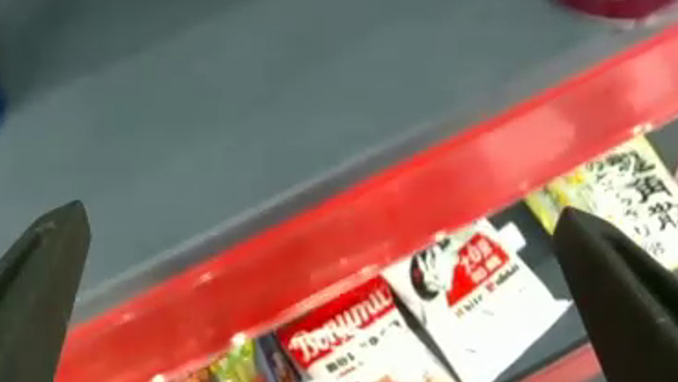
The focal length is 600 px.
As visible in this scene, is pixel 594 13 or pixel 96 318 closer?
pixel 96 318

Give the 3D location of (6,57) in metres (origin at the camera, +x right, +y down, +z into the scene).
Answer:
(-0.196, -0.079, 0.345)

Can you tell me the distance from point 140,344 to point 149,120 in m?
0.110

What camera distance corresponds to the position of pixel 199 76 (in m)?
0.299

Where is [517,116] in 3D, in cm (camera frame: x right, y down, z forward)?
(7.1, -2.9, 25.5)

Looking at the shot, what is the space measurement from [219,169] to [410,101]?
85 millimetres

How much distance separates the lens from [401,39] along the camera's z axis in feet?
0.942

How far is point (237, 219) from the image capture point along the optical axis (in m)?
0.236

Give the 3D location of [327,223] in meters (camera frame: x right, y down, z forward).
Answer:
(-0.005, 0.014, 0.240)

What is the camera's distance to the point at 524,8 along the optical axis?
0.285 m

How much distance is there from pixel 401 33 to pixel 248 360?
425 millimetres

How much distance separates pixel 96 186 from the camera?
0.263 meters

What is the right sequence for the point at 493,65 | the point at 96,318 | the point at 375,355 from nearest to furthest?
1. the point at 96,318
2. the point at 493,65
3. the point at 375,355

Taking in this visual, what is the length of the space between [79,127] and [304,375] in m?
0.396

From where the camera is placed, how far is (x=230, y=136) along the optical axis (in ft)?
0.877

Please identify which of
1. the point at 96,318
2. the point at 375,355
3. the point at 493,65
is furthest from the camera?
the point at 375,355

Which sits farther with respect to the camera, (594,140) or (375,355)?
(375,355)

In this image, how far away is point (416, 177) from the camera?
9.75 inches

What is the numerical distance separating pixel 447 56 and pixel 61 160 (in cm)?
18.5

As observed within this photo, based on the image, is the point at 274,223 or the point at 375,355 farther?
the point at 375,355

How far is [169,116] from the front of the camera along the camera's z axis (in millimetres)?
284

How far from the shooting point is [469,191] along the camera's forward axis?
26.3cm

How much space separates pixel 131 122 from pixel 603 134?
21.7 cm
